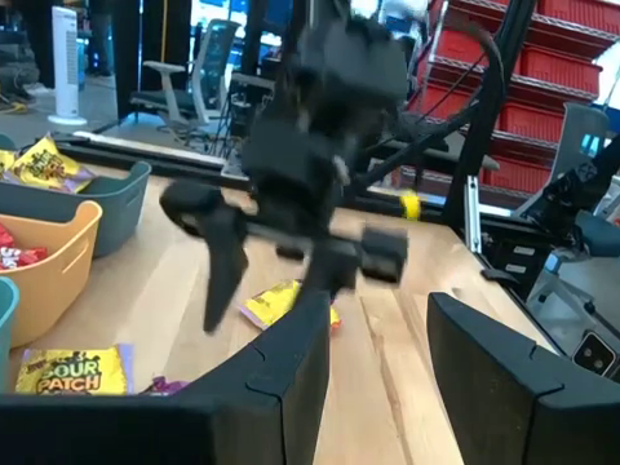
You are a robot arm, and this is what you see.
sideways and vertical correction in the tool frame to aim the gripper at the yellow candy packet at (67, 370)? Left 210 millimetres, then down 133 millimetres
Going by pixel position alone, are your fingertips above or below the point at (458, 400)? Above
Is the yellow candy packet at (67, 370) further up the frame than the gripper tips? No
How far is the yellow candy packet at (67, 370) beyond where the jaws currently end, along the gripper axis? 147 millimetres
